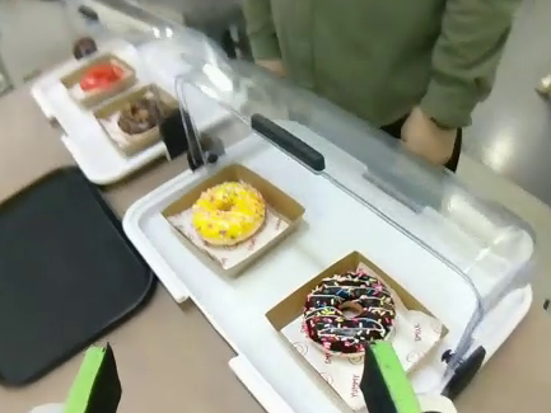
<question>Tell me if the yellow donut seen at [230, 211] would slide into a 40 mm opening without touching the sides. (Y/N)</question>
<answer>N</answer>
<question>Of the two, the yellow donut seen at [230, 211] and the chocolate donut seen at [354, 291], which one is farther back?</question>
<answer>The yellow donut</answer>
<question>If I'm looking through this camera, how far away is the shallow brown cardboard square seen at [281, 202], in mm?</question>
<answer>Roughly 610 mm</answer>
